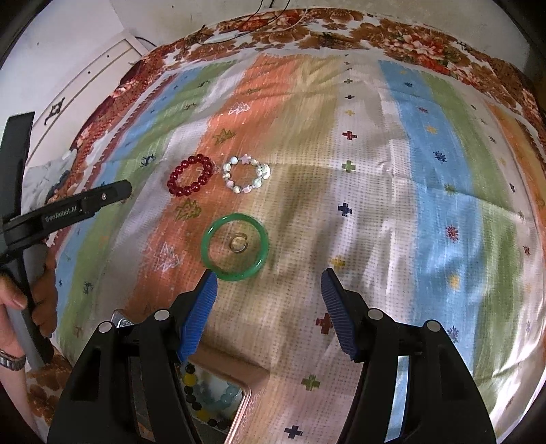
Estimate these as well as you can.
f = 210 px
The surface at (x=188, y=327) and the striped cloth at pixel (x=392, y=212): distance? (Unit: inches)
Just about 9 inches.

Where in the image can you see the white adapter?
I can't spot any white adapter.

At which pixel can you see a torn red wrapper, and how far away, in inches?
There isn't a torn red wrapper in this view.

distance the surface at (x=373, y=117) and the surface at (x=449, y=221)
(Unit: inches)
Roughly 7 inches in a straight line.

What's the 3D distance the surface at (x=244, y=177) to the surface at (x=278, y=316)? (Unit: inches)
Around 7 inches.

